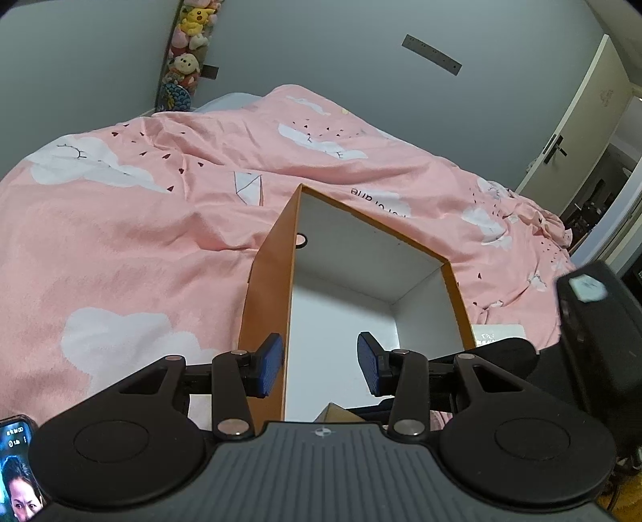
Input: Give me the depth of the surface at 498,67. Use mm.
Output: around 1434 mm
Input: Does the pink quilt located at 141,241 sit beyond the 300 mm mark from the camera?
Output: nope
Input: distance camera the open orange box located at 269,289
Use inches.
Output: around 9.0 in
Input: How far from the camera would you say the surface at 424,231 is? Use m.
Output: around 0.546 m
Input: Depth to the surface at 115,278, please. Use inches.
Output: around 7.5 in
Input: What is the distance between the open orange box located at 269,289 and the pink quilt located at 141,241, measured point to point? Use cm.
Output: around 13.3 cm
